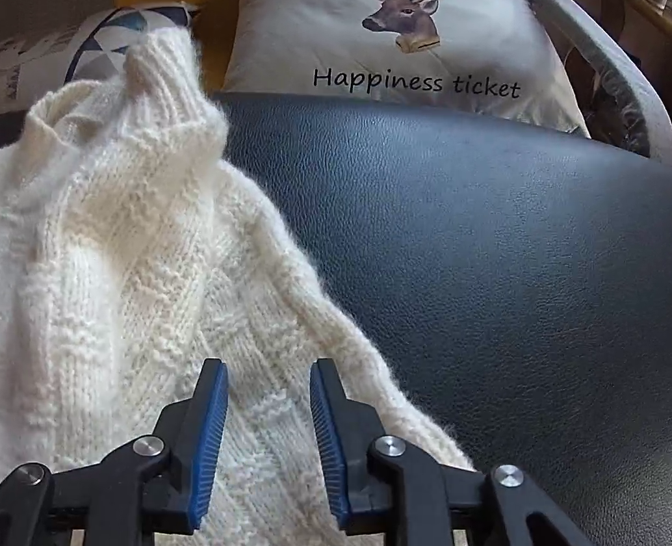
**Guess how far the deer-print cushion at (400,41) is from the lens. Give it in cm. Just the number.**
44.9

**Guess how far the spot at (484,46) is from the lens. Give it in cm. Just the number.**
44.8

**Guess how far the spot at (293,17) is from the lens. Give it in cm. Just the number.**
46.0

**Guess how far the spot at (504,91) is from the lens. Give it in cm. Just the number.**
45.9

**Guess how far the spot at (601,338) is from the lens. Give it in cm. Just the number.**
16.3

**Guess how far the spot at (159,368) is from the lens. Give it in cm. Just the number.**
12.7

